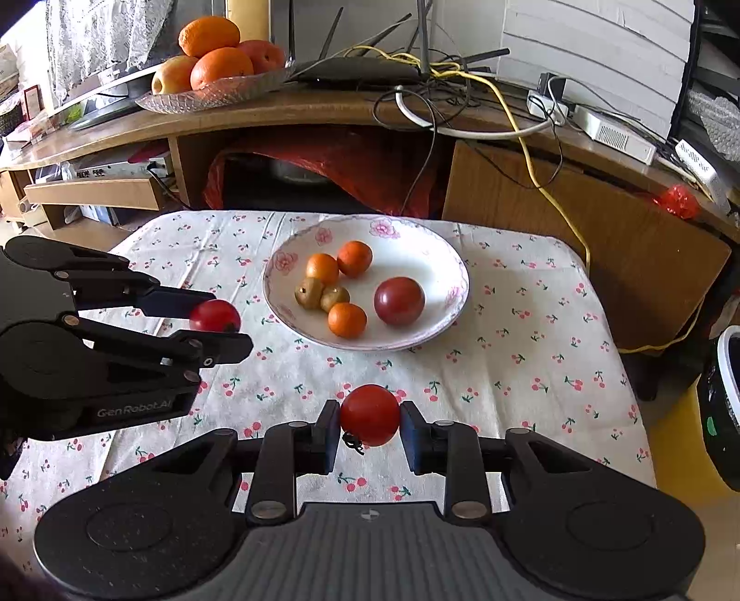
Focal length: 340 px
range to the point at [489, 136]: 30 centimetres
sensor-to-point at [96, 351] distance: 10 centimetres
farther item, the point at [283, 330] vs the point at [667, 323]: The point at [667, 323]
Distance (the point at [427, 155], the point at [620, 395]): 47 centimetres
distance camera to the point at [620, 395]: 24 centimetres
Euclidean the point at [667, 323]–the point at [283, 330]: 54 centimetres
